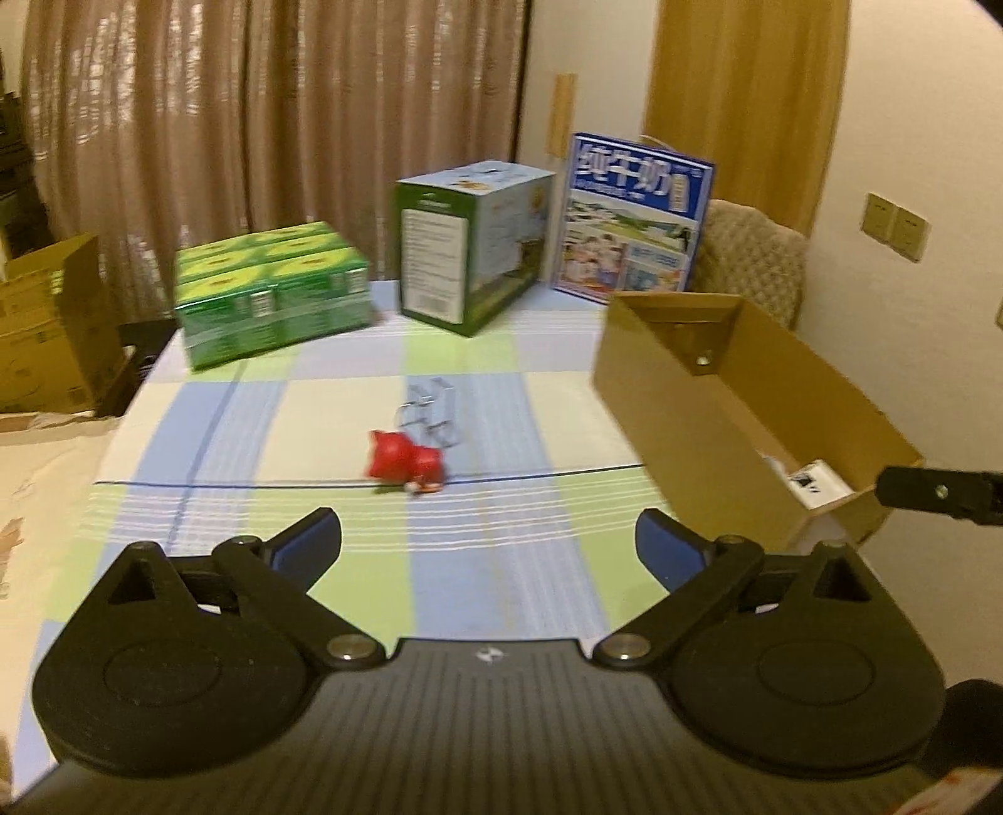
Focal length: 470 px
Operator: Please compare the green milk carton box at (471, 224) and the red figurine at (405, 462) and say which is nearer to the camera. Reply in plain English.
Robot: Should be the red figurine.
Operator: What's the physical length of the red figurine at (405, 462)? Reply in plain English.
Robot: That's around 0.066 m.
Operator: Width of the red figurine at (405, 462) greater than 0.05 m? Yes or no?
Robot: No
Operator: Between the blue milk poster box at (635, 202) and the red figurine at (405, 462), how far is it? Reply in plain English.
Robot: Around 0.522 m.
